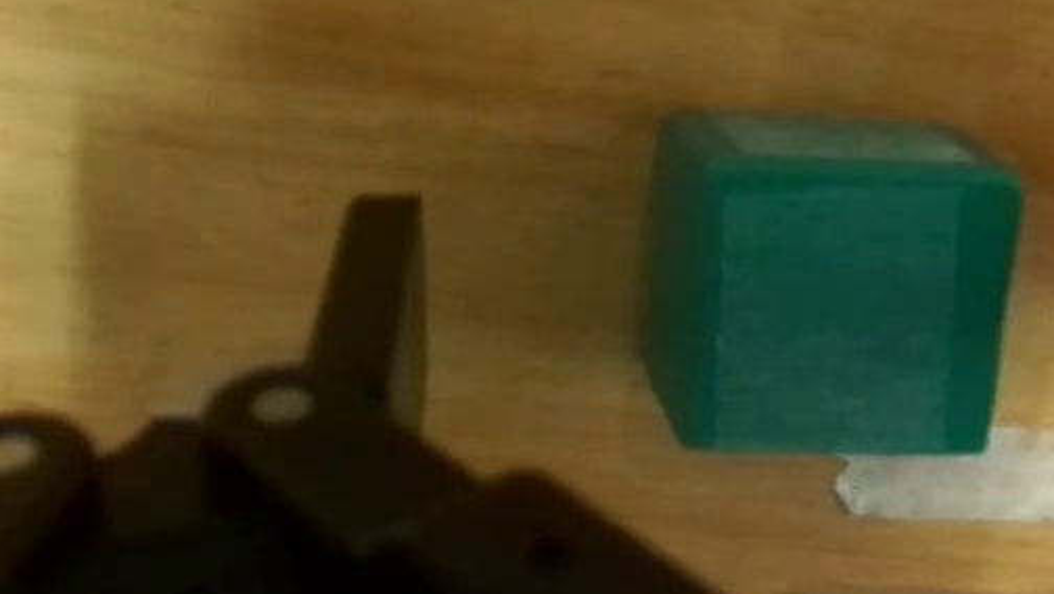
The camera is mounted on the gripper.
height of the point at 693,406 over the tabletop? 2.3 centimetres
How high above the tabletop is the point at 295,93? 0.0 centimetres
